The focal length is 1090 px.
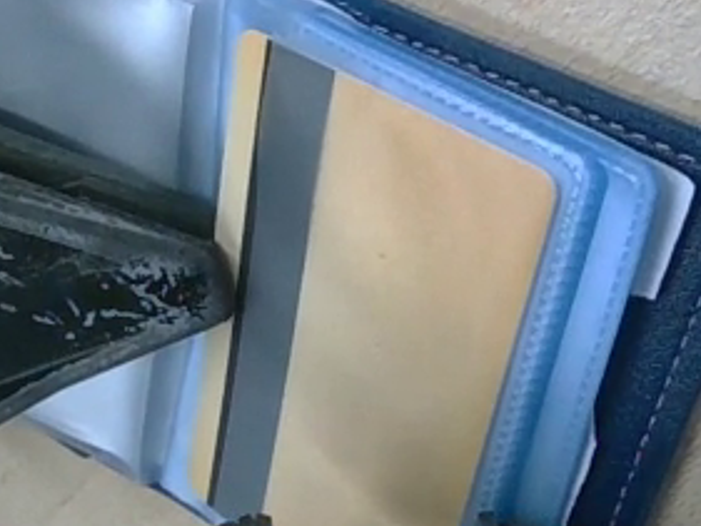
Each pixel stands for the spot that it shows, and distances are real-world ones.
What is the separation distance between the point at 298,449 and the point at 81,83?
68mm

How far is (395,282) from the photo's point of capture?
0.492 ft

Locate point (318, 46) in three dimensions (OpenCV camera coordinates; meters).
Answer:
(-0.004, -0.029, 0.147)

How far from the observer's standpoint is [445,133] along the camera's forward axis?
5.43 inches

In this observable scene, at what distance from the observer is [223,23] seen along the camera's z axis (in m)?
0.157

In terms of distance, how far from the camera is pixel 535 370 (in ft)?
0.455

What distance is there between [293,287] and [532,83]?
49mm

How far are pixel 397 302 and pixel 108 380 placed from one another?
0.070 m

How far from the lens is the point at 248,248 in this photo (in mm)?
167

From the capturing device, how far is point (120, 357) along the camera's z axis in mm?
167

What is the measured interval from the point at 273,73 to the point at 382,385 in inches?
1.85

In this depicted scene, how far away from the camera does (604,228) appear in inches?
5.06

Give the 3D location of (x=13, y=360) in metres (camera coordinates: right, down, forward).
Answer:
(-0.050, 0.015, 0.163)

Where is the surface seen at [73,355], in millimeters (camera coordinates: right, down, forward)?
(-42, 14, 165)

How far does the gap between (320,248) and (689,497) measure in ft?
0.201

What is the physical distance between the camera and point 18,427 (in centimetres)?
24.3

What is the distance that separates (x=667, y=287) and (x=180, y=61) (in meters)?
0.080

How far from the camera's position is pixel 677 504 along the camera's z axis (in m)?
0.140
